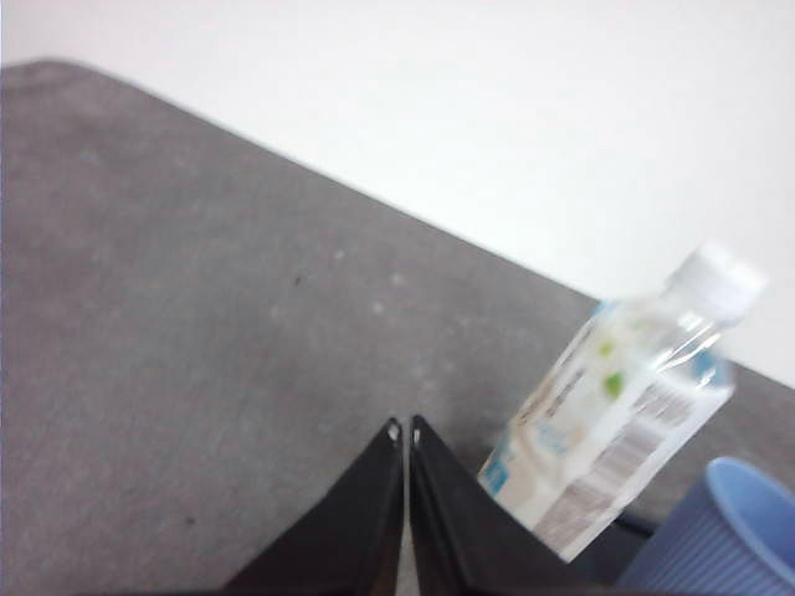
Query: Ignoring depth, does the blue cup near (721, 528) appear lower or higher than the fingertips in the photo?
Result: Lower.
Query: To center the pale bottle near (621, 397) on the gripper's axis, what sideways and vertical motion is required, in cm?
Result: Right 8.6cm and down 4.8cm.
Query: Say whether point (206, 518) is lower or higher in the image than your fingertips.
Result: Lower.
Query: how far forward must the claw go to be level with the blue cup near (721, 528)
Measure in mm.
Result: About 115mm.
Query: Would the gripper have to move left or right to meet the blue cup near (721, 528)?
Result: Right.
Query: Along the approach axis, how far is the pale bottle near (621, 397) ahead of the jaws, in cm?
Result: About 9.7cm.
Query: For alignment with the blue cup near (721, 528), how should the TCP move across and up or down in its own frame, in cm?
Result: Right 15.2cm and down 13.1cm.
